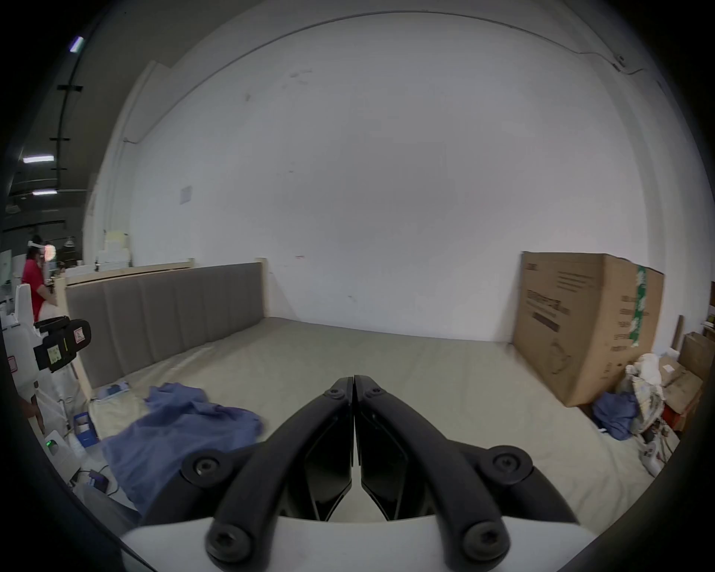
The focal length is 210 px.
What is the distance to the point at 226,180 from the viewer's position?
1.32 metres

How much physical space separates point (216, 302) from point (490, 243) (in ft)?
4.69

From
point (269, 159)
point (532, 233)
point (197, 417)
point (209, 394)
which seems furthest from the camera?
point (269, 159)

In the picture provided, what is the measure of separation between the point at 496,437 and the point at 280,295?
1314mm

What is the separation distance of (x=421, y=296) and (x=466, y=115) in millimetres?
1105

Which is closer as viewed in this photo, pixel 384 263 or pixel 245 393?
pixel 245 393

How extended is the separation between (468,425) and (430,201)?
99.1 centimetres

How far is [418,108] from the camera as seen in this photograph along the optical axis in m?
0.92

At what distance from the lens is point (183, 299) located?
0.72 metres

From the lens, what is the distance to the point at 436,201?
0.99 m

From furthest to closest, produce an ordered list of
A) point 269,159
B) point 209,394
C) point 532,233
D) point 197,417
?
1. point 269,159
2. point 532,233
3. point 209,394
4. point 197,417

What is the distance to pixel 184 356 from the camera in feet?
2.19

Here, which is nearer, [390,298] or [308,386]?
[308,386]

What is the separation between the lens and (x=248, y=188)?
1.28 meters

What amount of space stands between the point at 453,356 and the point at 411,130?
1192mm

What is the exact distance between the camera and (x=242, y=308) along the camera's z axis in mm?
1094

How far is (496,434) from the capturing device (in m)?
0.38

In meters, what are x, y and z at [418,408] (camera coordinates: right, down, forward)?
(0.172, 0.347, 0.526)

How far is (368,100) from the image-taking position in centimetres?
97.6

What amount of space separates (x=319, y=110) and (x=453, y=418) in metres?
1.70

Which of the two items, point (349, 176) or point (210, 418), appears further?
point (349, 176)

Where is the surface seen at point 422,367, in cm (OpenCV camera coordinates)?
(24.8, 31.2, 75.5)

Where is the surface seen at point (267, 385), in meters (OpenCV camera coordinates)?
(-0.293, 0.320, 0.602)
